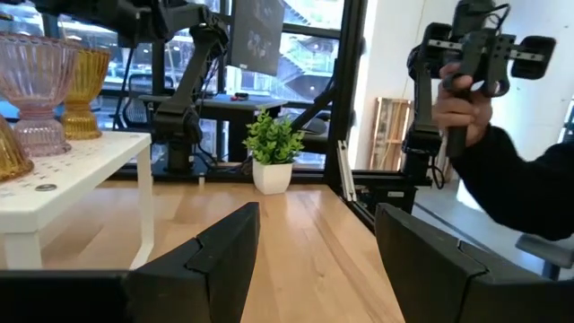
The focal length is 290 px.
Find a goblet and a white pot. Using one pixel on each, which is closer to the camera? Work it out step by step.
Goblet: pixel (37, 57), depth ≈ 21.6 cm
White pot: pixel (272, 175), depth ≈ 60.3 cm
Depths: 21.6 < 60.3
Answer: goblet
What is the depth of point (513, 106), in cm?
272.7
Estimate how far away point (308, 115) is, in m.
0.66
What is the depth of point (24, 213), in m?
0.14
